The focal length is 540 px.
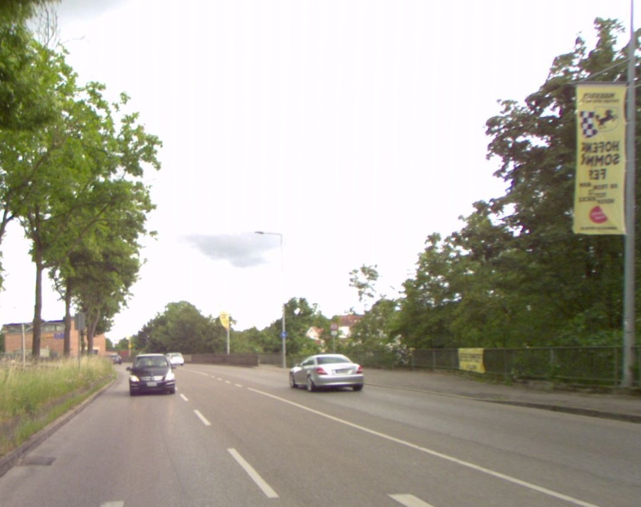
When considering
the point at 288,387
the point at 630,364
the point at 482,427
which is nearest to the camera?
the point at 482,427

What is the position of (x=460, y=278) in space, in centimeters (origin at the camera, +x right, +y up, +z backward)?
(616, -137, -2985)

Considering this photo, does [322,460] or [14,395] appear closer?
[322,460]

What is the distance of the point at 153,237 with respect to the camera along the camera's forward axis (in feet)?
75.3

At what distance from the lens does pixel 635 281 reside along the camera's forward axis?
53.2ft

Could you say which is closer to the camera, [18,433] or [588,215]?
[18,433]

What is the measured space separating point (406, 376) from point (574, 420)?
1512cm

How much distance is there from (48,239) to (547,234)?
1737 cm

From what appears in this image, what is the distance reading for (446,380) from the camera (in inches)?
961

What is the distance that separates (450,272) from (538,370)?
46.3 ft

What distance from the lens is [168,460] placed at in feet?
26.0

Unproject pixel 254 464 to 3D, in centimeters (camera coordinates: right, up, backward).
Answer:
(-91, -303, -769)

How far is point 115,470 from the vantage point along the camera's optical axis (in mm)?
7039

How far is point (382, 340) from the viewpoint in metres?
38.7

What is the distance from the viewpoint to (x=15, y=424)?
28.4ft

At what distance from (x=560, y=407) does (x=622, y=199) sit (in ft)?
18.6

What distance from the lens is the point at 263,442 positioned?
9794 millimetres

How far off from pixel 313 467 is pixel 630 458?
433cm

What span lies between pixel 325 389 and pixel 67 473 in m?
11.7

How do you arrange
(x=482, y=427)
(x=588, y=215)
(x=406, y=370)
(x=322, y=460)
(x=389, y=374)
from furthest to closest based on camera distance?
(x=406, y=370), (x=389, y=374), (x=588, y=215), (x=482, y=427), (x=322, y=460)

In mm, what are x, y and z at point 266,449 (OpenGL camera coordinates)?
(-868, -3270, -9051)

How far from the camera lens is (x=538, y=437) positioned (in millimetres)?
10504

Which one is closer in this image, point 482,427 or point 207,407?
point 482,427
